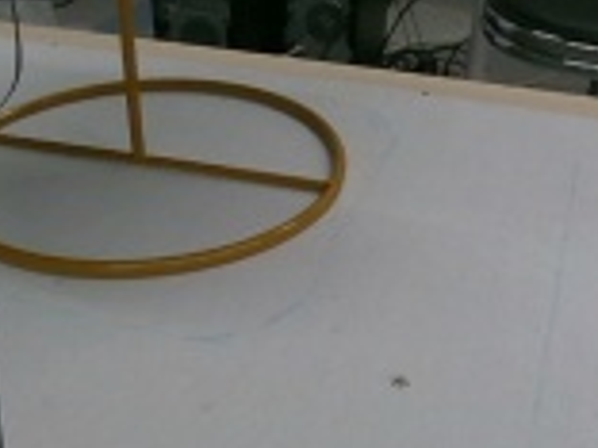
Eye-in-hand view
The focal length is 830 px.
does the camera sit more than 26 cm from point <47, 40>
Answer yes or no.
yes

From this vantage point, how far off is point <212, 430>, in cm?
approx. 20.0 cm

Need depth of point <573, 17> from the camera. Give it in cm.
approx. 100.5 cm

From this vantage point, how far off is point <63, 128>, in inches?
approx. 13.7 in

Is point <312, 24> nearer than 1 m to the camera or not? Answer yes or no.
no

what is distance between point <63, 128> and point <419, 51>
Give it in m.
approx. 1.804 m

